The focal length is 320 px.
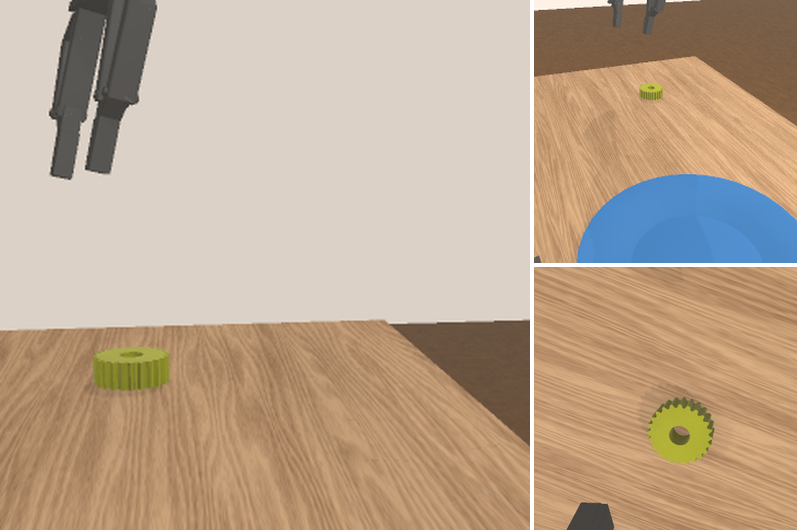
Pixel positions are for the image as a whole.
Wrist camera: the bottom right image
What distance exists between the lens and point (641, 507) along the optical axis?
0.248 metres

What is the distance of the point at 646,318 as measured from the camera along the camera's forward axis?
0.664 feet

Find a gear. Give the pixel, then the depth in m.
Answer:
(675,441), 0.211 m

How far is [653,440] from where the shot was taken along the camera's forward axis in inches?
8.29

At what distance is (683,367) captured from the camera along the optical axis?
206 mm

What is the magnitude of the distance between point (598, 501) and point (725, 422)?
0.120m

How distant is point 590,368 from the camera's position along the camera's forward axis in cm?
22.1

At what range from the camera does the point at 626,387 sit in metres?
0.220

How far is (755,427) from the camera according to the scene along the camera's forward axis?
20.7 centimetres

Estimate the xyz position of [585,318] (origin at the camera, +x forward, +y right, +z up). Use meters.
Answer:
(0.212, -0.048, 0.049)

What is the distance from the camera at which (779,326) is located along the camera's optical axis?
0.607ft

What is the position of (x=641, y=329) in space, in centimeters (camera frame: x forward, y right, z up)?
(20.5, -1.4, 4.2)
